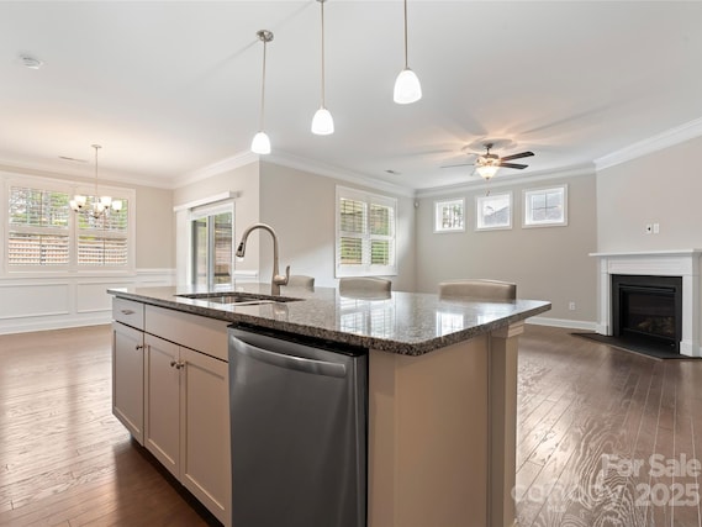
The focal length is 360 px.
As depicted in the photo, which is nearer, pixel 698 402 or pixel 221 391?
pixel 221 391

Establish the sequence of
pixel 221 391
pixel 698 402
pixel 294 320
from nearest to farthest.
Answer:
pixel 294 320
pixel 221 391
pixel 698 402

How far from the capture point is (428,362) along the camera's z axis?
1.01 metres

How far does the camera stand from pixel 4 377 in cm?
326

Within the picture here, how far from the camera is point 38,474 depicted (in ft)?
5.92

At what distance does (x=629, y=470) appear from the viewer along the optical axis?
6.52 feet

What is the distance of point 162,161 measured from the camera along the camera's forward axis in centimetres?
555

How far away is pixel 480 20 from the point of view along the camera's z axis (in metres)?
2.42

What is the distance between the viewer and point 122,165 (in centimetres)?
580

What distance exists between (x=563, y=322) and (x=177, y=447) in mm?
6369

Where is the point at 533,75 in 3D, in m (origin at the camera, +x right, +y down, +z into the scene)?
(1.56, -1.62, 3.18)

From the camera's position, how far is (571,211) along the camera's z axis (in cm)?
618

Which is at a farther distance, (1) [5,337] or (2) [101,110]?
(1) [5,337]

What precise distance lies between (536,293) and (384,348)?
6.53m

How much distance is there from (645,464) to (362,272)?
4.99 meters

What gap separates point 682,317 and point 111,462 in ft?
19.4

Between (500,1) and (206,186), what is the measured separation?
514 centimetres

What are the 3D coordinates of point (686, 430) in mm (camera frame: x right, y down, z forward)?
(2188, 1091, 2465)

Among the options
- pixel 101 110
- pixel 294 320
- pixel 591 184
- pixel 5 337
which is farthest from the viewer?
pixel 591 184

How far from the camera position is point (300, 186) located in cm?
561

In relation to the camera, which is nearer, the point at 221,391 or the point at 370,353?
the point at 370,353

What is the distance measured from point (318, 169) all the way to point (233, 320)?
194 inches

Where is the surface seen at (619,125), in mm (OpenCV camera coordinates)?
(3118, -1609, 4349)
